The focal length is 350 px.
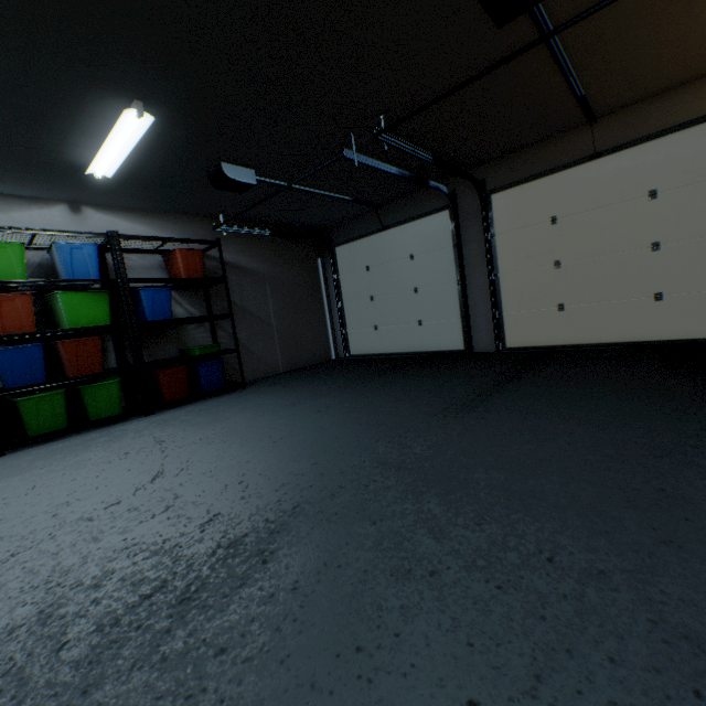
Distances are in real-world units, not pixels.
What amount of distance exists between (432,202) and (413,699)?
5.43 m

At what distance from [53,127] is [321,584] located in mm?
3582

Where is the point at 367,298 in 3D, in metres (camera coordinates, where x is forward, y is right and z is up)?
(6.23, 0.26, 0.96)

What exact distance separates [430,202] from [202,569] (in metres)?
5.24

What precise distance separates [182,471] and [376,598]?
5.09 ft

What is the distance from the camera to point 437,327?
5.43 metres

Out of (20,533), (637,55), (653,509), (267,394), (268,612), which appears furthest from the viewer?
(267,394)

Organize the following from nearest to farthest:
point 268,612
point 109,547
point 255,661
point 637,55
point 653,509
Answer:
point 255,661 → point 268,612 → point 653,509 → point 109,547 → point 637,55

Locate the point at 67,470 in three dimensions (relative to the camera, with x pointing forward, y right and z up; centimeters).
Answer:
(240, -194, -80)

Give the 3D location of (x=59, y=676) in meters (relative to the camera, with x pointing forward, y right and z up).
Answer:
(0.85, -0.71, -0.78)

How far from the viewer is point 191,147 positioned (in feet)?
10.5

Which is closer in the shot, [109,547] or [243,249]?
[109,547]

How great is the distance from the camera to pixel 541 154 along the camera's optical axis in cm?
419

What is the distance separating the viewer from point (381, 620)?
2.87 feet

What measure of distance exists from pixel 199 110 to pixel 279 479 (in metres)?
2.77

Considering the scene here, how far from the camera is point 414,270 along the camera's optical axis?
5.54 m

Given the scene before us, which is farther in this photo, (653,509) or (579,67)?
(579,67)

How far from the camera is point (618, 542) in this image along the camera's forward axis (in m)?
1.02

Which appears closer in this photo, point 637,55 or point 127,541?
point 127,541

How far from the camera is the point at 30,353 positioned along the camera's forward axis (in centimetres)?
322

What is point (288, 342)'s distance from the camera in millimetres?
6090

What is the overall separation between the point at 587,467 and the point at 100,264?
4958 millimetres

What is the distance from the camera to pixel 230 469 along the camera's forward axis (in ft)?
6.57
